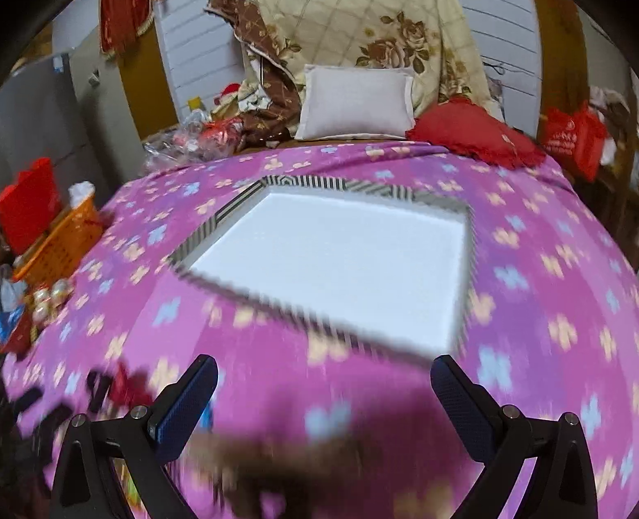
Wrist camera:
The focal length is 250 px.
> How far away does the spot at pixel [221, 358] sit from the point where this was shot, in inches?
8.3 inches.
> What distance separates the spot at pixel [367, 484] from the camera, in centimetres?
Roughly 11.8 centimetres.
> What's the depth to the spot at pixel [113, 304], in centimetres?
The depth is 29.0 centimetres.
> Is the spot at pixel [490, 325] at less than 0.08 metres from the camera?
No
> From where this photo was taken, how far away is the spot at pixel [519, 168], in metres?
It's about 0.449 metres away.
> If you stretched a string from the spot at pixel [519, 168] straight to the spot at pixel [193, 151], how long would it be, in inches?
The distance is about 42.5 inches.
